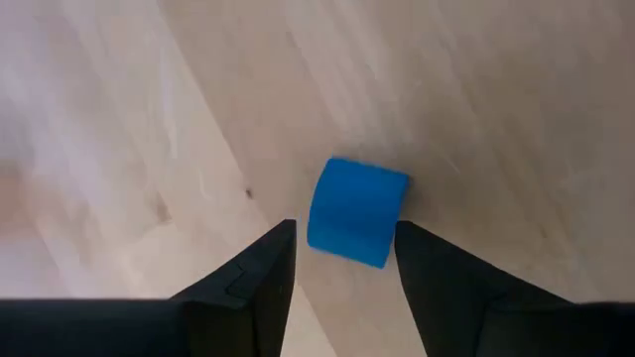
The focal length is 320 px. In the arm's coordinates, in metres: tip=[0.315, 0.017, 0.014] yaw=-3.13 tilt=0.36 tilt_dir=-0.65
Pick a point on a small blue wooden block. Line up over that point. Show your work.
Small blue wooden block: pixel (358, 210)
Where the gripper would land: (349, 237)
Gap right in the picture ≈ 0.002 m
Gap up in the picture ≈ 0.010 m
Picture right, in the arm's axes = (cos(yaw), sin(yaw)) = (cos(-3.13), sin(-3.13)) = (-1.000, -0.012)
Picture up, in the arm's axes = (-sin(yaw), cos(yaw)) = (0.012, -1.000)
Move = gap right · picture right + gap up · picture up = 0.002 · (-1.000, -0.012) + 0.010 · (0.012, -1.000) = (-0.002, -0.010) m
New position = tip + move = (0.315, 0.017) + (-0.002, -0.010) = (0.313, 0.007) m
Distance to move = √((-0.002)² + (-0.010)²) = 0.010 m
Already lined up (within 0.02 m)? 0.010 < 0.02, so yes
